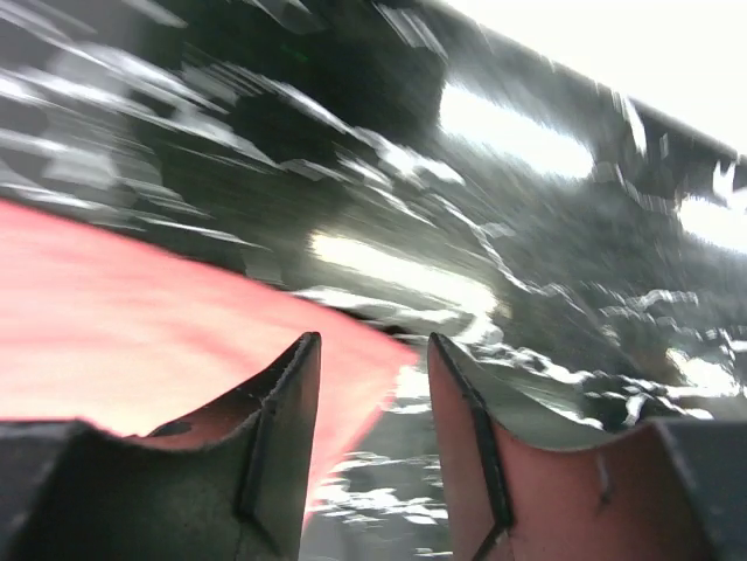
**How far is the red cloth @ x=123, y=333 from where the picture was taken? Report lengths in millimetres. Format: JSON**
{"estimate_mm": 207}

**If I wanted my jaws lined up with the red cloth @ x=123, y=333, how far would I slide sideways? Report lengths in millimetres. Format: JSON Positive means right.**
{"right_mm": -114}

